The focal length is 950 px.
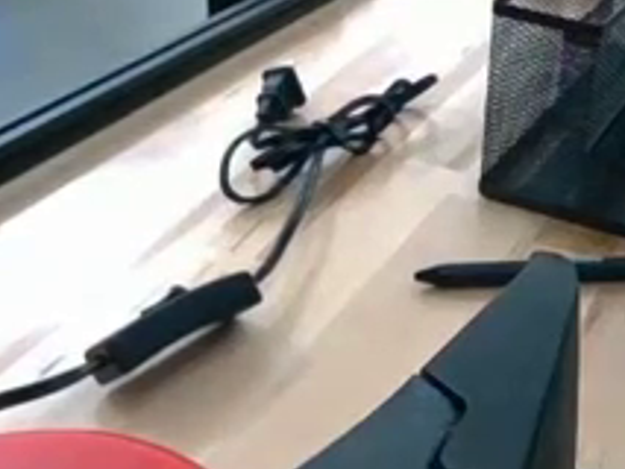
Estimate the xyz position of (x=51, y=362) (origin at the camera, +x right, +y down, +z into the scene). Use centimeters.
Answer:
(-8.8, 4.3, 37.3)

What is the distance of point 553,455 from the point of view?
0.071 metres

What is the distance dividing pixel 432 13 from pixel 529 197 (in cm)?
26.1

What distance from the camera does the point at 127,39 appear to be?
8.793 feet

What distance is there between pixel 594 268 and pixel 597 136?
0.355 ft

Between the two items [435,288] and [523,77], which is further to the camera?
[523,77]

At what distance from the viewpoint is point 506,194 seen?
1.483ft

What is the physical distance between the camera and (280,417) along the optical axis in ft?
1.115

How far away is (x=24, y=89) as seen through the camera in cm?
243.0

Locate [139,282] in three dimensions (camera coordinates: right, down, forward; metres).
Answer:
(-0.065, 0.018, 0.409)

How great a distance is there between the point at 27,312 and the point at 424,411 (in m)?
0.346

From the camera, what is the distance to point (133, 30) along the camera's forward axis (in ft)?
8.916

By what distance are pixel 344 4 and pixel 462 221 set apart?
0.964ft

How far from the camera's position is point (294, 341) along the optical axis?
1.229ft

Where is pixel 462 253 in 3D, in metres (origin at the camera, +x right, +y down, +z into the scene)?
(0.066, 0.009, 0.417)

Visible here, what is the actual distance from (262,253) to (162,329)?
76mm

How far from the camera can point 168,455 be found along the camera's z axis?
11.69 inches

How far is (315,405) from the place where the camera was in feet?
1.123

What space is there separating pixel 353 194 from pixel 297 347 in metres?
0.113
